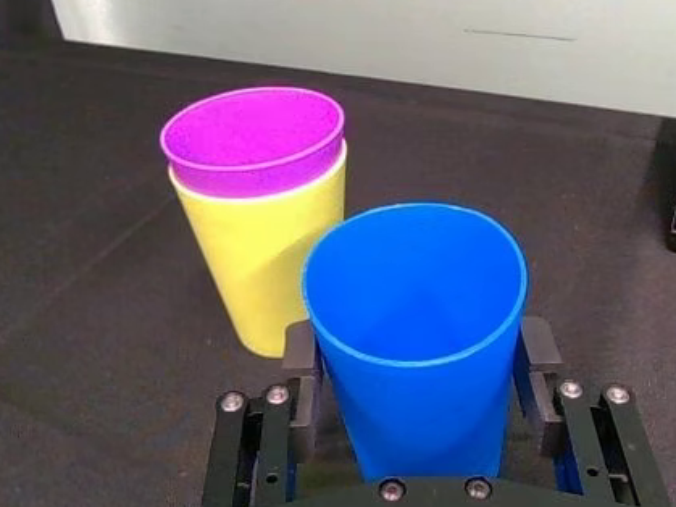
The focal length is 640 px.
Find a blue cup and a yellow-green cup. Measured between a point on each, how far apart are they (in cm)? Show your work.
Blue cup: at (415, 286), depth ≈ 20.5 cm
Yellow-green cup: at (258, 241), depth ≈ 21.0 cm
Offset in the image plane ≈ 5.3 cm
Depth offset = 21.0 - 20.5 = 0.5 cm
Straight-line distance = √(offset in the image plane² + depth offset²) = √(5.3² + 0.5²) = 5.3 cm
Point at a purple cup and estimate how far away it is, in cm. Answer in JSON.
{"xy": [258, 141], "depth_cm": 24.8}
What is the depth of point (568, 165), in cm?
36.8
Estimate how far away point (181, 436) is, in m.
0.227
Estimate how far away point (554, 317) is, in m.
0.267
